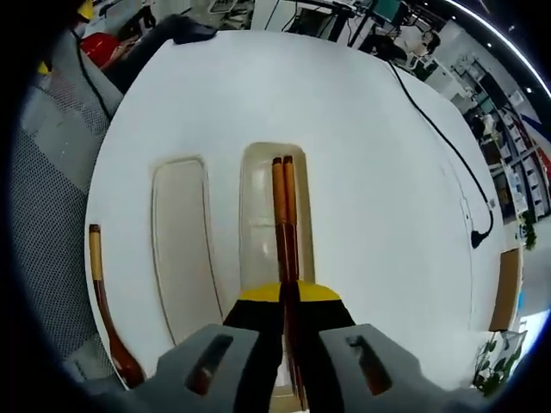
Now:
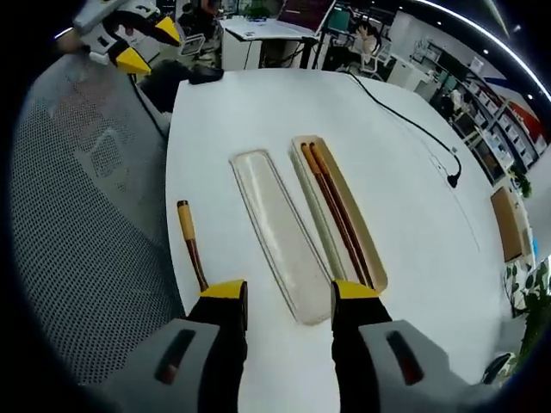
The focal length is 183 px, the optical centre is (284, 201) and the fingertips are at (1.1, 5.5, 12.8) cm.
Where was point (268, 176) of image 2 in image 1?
[193, 200]
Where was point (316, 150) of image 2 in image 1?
[290, 171]
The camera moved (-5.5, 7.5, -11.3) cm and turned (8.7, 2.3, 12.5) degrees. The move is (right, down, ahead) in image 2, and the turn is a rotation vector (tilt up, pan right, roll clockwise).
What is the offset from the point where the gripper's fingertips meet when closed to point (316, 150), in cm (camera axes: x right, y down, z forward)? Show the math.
Match in image 1: (290, 171)
Lens distortion: small
With the camera's turn undone = (290, 171) rotated by (-8.7, -2.3, -12.5) degrees = (279, 199)
Shift in y = 199 - 150 = 49 px
Pixels from centre = 199 - 201 = -2 px
Depth = (focal length * move down - pixels from centre * move ahead) / shift = (183 * 7.5 - (-2) * (-11.3)) / 49 = (1372.5 - 22.6) / 49 = 1349.9 / 49 = 27.5 cm
Right of the camera: about 5.0 cm
Down from the camera: about -8.1 cm
From the fingertips = (right, down, depth) - fingertips = (5.0, -8.1, 27.5) - (1.1, 5.5, 12.8) = (3.9, -13.6, 14.7) cm
Between the fingers? no
